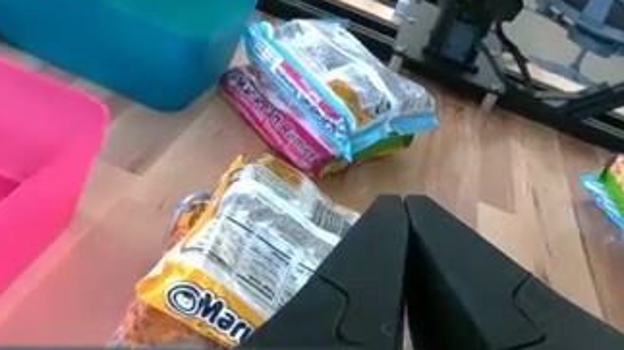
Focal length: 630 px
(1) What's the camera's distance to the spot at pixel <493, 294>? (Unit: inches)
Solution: 2.8 in.
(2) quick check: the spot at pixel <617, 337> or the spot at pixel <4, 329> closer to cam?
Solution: The spot at pixel <617, 337>.
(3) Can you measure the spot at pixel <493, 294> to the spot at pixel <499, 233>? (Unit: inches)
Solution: 16.4 in.
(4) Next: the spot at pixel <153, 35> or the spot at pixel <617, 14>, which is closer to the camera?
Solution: The spot at pixel <153, 35>.
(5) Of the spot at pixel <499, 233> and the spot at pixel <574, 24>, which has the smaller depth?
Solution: The spot at pixel <499, 233>.
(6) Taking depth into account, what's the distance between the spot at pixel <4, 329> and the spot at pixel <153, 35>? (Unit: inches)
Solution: 7.8 in.
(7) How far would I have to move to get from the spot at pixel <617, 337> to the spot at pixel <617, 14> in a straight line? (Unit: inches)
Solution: 122.6 in.
